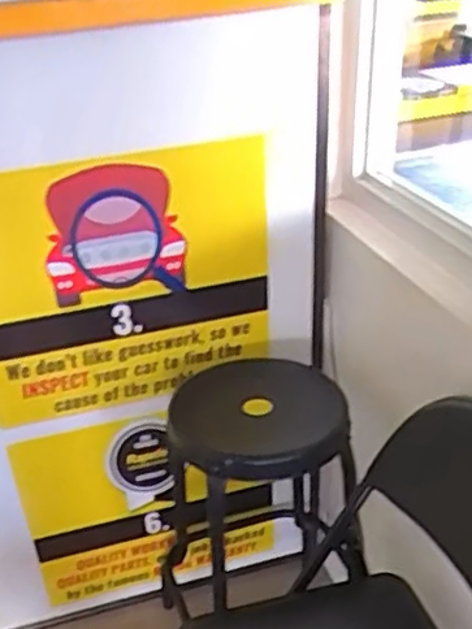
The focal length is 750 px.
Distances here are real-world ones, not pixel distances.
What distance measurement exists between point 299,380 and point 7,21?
0.655m

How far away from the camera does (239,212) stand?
1.238m

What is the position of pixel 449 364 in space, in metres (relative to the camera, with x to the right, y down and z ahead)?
(0.304, 0.074, 1.088)

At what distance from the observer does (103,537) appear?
1514 millimetres

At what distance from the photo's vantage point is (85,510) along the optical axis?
1.471 m

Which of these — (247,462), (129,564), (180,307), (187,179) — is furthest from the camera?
(129,564)

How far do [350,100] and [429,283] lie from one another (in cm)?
36.4

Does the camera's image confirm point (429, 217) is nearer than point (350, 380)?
Yes

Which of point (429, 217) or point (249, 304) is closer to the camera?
point (429, 217)

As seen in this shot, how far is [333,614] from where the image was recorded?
42.81 inches

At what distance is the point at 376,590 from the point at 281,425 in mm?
295

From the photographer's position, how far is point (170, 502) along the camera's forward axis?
149.8 centimetres

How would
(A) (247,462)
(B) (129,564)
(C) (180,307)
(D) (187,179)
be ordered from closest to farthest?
(A) (247,462) < (D) (187,179) < (C) (180,307) < (B) (129,564)

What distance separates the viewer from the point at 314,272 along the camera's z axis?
4.451ft

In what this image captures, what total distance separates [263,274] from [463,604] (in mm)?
673

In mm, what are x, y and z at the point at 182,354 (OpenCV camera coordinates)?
(-96, 74, 1362)

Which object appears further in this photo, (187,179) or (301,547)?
(301,547)

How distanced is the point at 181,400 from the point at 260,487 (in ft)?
1.433

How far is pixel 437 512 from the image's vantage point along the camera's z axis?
990 millimetres

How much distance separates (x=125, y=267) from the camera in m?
1.249

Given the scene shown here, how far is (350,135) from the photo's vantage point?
1.326 meters

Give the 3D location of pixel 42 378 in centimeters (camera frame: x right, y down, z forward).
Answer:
(-33.6, 11.3, 129.8)

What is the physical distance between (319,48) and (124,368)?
0.594 metres
